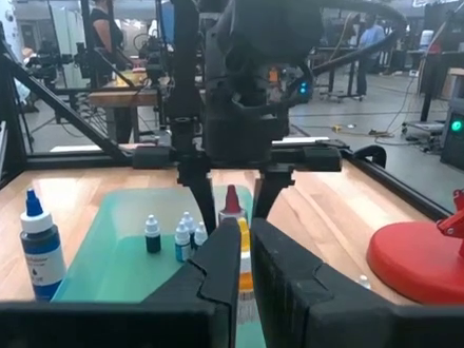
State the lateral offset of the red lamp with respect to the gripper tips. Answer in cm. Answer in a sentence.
My estimate is 23.3 centimeters right.

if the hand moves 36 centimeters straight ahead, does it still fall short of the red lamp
no

